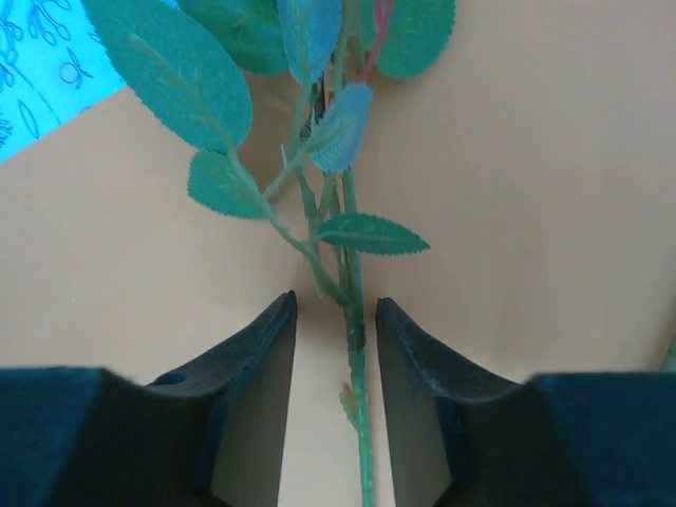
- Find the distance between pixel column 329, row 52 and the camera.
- 4.6 in.
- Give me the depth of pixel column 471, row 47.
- 5.3 in.
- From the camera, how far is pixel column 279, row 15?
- 4.6 in.
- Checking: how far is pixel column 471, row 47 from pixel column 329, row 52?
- 2.0 in.
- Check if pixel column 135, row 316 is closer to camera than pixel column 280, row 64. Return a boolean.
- False
